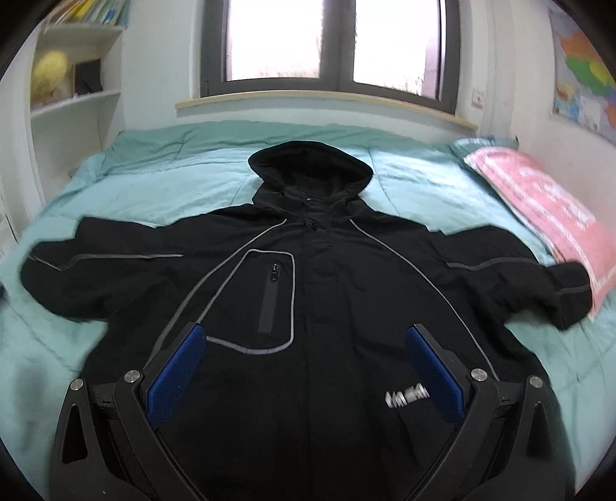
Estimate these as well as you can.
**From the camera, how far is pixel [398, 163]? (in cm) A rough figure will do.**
76 centimetres

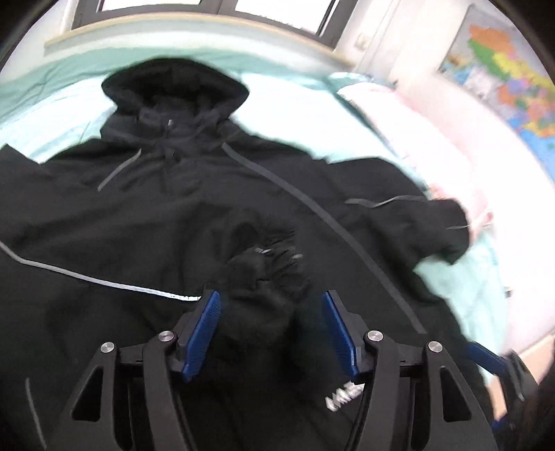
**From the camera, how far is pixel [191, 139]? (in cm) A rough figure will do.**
28 centimetres

